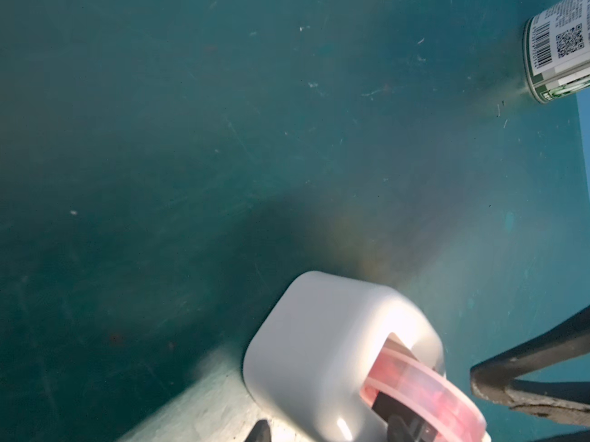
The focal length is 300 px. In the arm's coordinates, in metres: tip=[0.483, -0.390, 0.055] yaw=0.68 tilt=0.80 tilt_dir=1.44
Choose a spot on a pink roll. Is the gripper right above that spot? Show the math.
Pink roll: pixel (417, 394)
Going straight down, the gripper lands at: (331, 407)
Gap right in the image ≈ 0.022 m
Gap up in the image ≈ 0.003 m
Image right, in the arm's axes = (cos(yaw), sin(yaw)) = (cos(0.68), sin(0.68)) = (0.778, 0.629)
Image up, in the arm's axes = (-sin(yaw), cos(yaw)) = (-0.629, 0.778)
Move = gap right × image right + gap up × image up = 0.022 × (0.778, 0.629) + 0.003 × (-0.629, 0.778) = (0.015, 0.016) m
Goal = tip + move = (0.483, -0.390) + (0.015, 0.016) = (0.498, -0.374) m
Distance to move = √(0.015² + 0.016²) = 0.022 m
Lined up (within 0.02 m)? 0.022 ≥ 0.02, so no
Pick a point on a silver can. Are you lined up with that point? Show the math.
Silver can: pixel (581, 32)
Going straight down, the gripper lands at: (331, 407)
Gap right in the image ≈ 0.229 m
Gap up in the image ≈ 0.199 m
Image right, in the arm's axes = (cos(yaw), sin(yaw)) = (cos(0.68), sin(0.68)) = (0.778, 0.629)
Image up, in the arm's axes = (-sin(yaw), cos(yaw)) = (-0.629, 0.778)
Move = gap right × image right + gap up × image up = 0.229 × (0.778, 0.629) + 0.199 × (-0.629, 0.778) = (0.053, 0.299) m
Goal = tip + move = (0.483, -0.390) + (0.053, 0.299) = (0.536, -0.091) m
Distance to move = √(0.053² + 0.299²) = 0.304 m
Lined up (within 0.02 m)? 0.304 ≥ 0.02, so no
